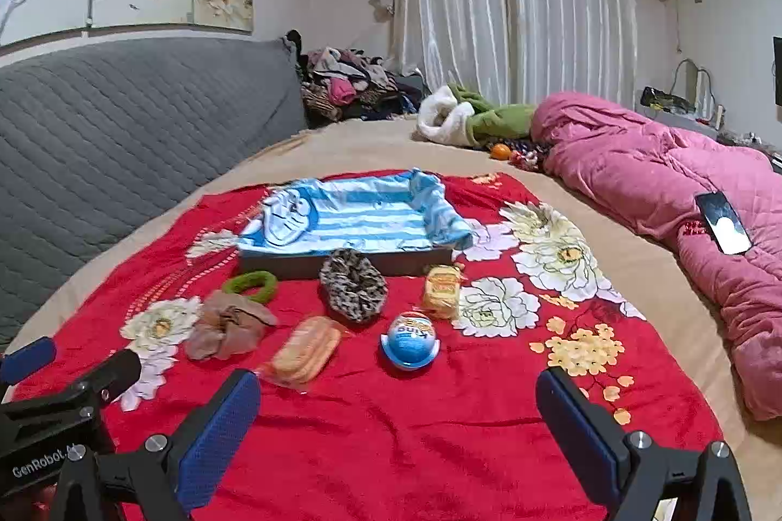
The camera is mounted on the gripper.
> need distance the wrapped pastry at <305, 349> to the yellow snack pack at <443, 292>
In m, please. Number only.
0.163
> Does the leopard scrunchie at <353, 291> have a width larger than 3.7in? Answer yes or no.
No
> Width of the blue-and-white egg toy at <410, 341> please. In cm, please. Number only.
5.1
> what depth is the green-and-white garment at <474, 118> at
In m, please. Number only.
1.066
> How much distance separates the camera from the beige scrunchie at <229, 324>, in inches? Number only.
12.1
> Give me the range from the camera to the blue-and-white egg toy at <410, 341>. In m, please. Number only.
0.285
